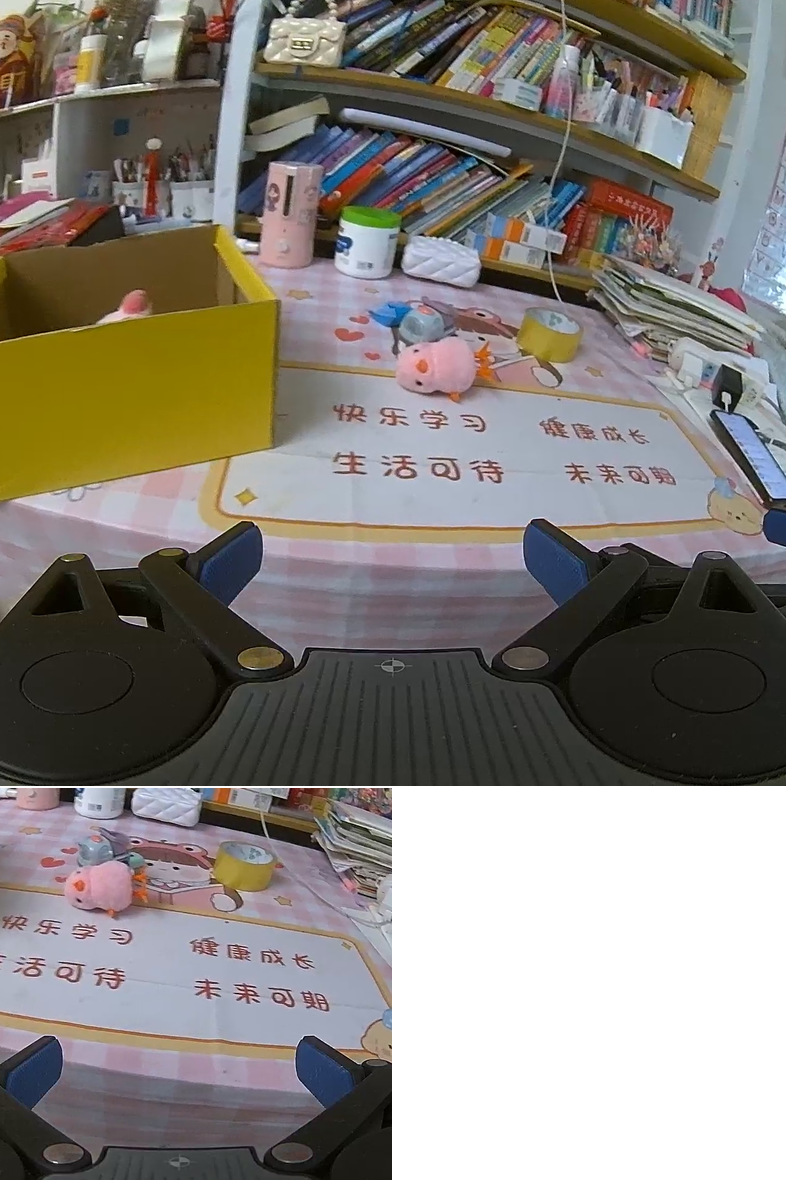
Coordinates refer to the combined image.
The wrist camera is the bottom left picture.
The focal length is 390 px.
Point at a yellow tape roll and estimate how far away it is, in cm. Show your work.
Position in the image: (244, 865)
Endpoints: (214, 862), (274, 872)
Apparent size = √((274 − 214)² + (872 − 862)²) = 61 px
True size ≈ 8.5 cm
Depth = focal length × true size / apparent size = 390 × 8.5 / 61 = 54.3 cm
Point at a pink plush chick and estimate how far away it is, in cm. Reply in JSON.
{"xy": [100, 888], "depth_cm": 39.2}
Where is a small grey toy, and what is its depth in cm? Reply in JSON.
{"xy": [96, 850], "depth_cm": 41.3}
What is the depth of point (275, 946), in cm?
42.7
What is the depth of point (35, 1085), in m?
0.11
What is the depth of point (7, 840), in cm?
53.5
